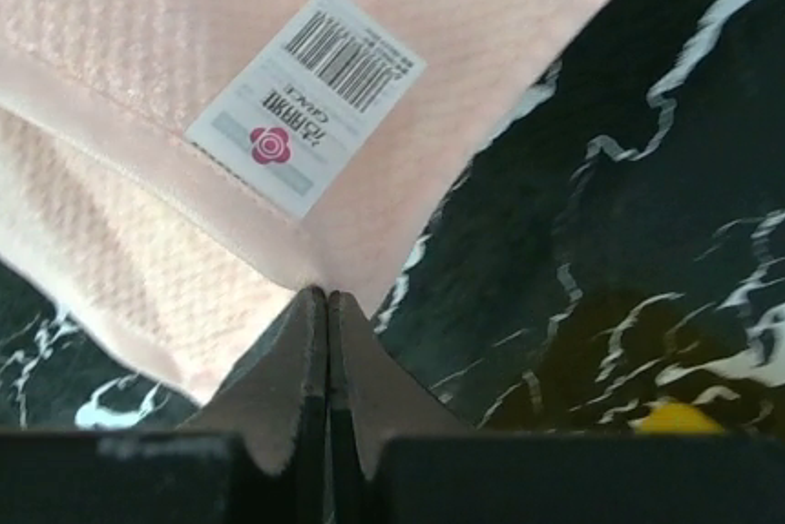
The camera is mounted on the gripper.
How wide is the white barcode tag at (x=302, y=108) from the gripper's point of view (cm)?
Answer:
about 3 cm
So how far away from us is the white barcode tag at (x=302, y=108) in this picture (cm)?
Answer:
about 16 cm
